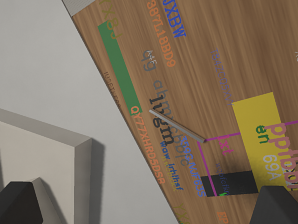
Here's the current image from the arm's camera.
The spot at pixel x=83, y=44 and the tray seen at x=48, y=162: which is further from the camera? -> the tray seen at x=48, y=162
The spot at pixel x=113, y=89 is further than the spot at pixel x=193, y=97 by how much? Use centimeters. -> 2.5 cm
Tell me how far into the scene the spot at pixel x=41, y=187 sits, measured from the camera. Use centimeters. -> 24.1 cm
